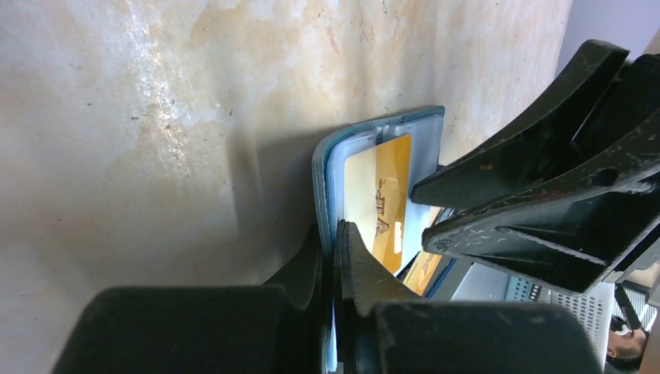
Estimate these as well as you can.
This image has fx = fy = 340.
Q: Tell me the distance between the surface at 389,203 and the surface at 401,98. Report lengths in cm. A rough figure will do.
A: 6 cm
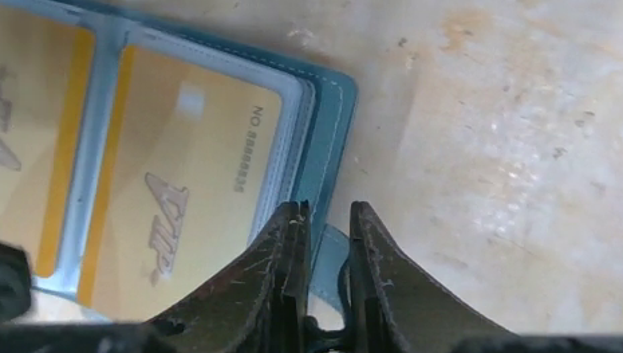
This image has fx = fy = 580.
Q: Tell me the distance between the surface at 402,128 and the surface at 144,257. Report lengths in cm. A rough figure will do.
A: 9 cm
